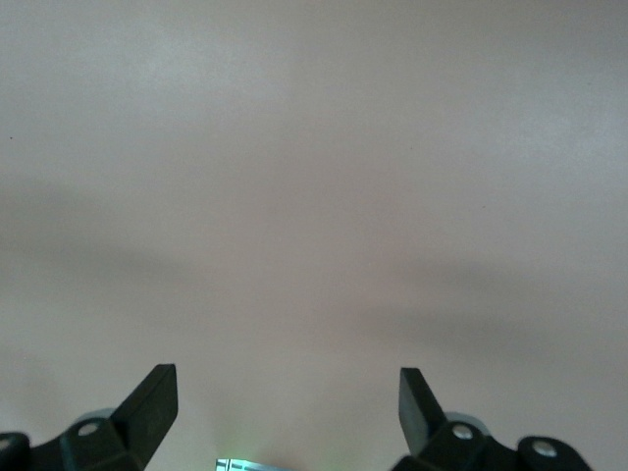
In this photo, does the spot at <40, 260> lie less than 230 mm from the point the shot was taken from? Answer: Nope
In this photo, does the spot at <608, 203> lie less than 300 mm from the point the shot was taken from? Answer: Nope
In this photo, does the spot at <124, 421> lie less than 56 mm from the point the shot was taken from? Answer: Nope
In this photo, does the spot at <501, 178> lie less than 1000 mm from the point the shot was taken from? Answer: Yep
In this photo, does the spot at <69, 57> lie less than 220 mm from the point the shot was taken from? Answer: Nope
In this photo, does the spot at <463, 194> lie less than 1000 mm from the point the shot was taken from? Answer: Yep
